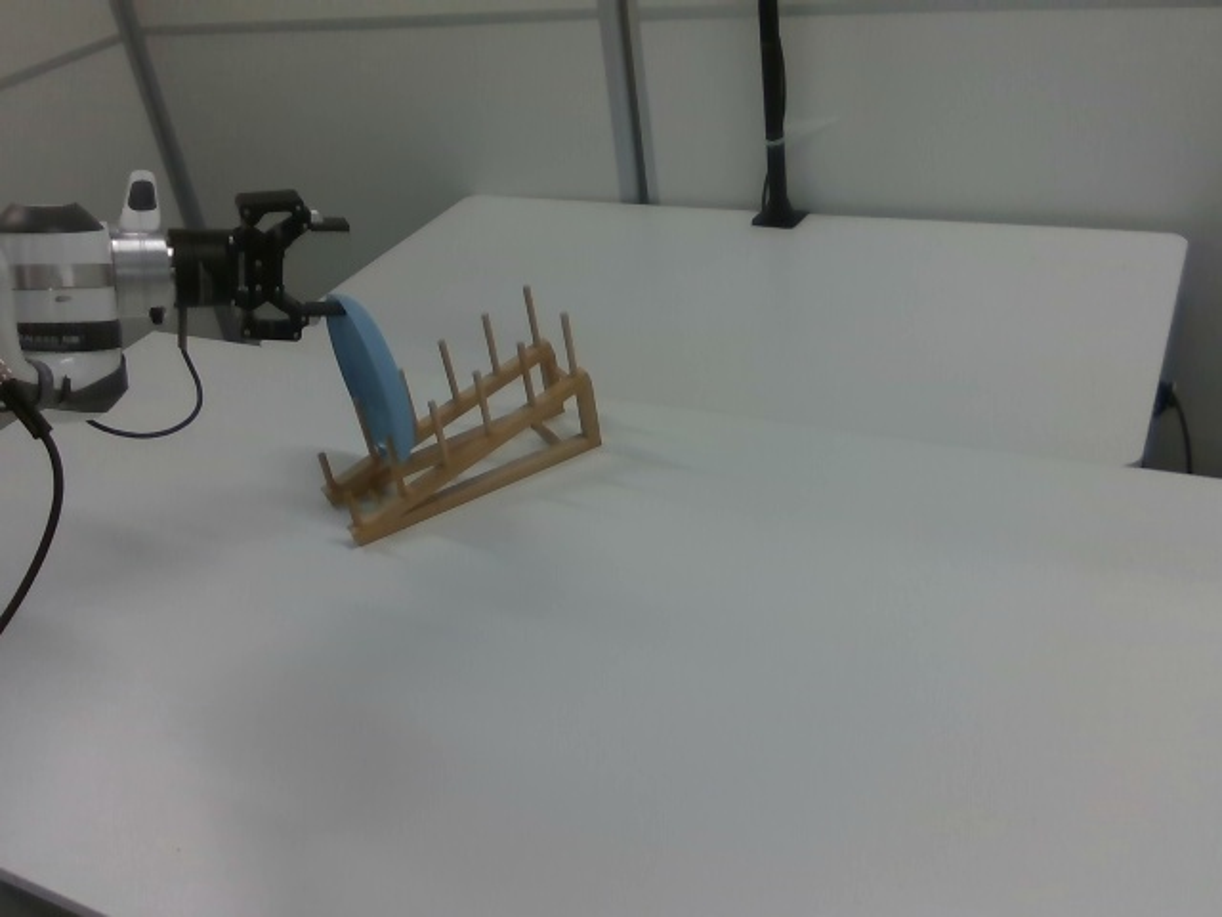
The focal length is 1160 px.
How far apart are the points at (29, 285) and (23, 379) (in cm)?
12.9
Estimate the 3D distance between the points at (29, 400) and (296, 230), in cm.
33.8
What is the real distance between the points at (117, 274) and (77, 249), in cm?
9.7
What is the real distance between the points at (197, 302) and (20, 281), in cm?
18.6
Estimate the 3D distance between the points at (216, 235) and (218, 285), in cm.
4.9
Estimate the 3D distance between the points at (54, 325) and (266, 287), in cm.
23.2
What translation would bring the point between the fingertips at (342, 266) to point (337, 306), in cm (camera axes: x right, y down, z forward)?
-0.9, 3.9, 1.3
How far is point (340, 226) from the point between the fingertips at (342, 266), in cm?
4.9
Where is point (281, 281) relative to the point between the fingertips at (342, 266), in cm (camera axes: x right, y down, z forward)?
-5.3, 2.0, -3.2
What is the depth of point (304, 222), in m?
1.125
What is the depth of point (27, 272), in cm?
93.3
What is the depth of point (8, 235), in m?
0.931
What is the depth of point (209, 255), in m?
1.086
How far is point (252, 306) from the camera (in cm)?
114.8
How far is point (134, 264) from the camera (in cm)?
105.0
